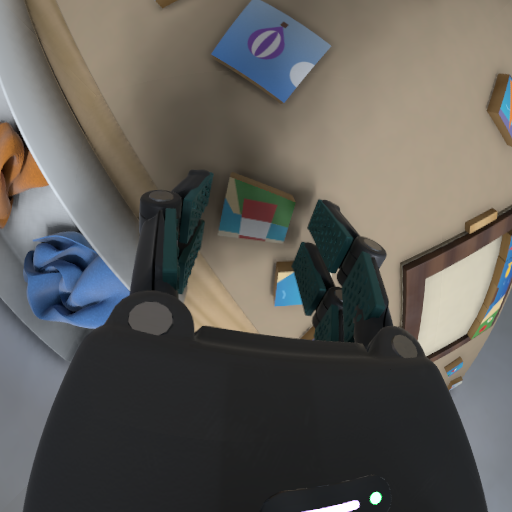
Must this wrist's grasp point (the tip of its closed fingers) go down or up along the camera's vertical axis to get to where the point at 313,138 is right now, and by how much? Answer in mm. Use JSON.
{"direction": "up", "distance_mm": 65}

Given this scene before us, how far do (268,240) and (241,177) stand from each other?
46 millimetres

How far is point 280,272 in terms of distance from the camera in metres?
0.176

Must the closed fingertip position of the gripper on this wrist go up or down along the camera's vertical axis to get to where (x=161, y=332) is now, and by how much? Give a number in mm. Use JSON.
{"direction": "down", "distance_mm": 24}

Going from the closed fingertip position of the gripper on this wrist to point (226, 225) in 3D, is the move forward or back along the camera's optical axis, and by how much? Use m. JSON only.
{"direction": "forward", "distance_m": 0.024}

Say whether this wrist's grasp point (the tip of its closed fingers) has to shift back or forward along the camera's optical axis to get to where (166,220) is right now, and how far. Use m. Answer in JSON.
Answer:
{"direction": "back", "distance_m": 0.060}

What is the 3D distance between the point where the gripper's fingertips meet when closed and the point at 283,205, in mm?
32

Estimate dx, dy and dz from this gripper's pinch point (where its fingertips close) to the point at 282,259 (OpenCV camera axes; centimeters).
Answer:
(2.1, 1.4, 6.0)

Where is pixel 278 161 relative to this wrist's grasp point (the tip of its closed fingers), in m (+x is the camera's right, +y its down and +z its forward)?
(0.014, -0.051, 0.017)

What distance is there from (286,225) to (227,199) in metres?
0.042

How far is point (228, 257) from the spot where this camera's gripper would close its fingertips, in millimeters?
63

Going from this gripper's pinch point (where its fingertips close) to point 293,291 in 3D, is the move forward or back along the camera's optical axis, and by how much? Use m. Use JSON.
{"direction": "forward", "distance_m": 0.059}

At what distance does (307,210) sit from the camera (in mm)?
166

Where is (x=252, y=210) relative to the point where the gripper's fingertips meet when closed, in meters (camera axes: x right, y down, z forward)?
(-0.003, -0.018, 0.019)

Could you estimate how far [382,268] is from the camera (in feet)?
0.652

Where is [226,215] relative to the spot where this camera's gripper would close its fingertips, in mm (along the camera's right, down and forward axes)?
(-19, -15, 20)

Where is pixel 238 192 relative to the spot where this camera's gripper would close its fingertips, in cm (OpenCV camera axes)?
(-1.1, -2.8, 1.2)

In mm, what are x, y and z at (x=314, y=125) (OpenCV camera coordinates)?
(37, -83, 132)

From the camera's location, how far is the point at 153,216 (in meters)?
0.076

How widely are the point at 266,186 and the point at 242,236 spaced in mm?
37
